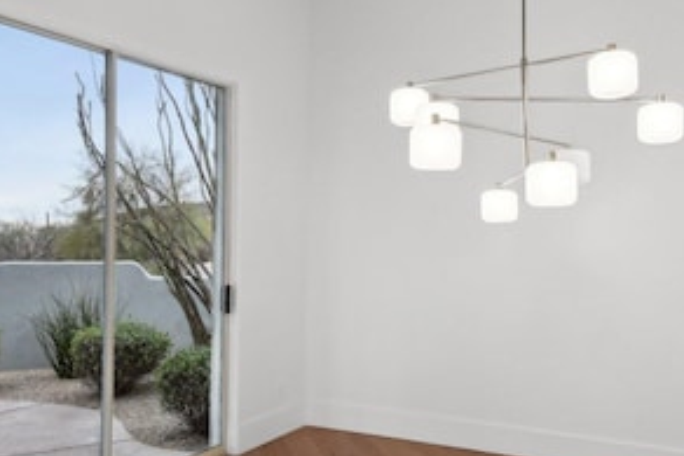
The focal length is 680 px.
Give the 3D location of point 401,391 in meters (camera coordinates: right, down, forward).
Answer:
(0.42, 1.10, 4.55)

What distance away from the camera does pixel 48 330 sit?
11.0ft

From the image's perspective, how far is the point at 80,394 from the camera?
11.6 feet

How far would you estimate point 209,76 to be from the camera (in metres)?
4.12

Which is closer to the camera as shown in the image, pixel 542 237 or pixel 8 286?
pixel 8 286

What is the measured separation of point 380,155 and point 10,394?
8.39ft

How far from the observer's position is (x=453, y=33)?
14.4 feet

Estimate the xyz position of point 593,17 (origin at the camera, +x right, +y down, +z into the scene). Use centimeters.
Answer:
(149, -124, 385)

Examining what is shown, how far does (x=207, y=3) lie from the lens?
409cm

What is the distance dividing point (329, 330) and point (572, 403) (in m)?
1.75

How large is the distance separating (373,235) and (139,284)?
1592 mm

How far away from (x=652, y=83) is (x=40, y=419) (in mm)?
3571

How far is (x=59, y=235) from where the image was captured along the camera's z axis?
3.43m

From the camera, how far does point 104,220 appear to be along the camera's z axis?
3611 millimetres

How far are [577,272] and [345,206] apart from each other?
168 centimetres

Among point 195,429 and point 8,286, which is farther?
point 195,429

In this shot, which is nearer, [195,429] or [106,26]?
[106,26]

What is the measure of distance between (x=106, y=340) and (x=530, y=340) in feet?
7.77

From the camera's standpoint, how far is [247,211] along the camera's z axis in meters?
4.38

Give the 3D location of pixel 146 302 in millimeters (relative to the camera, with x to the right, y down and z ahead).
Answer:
(-1015, 402, 3819)

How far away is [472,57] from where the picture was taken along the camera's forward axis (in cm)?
432
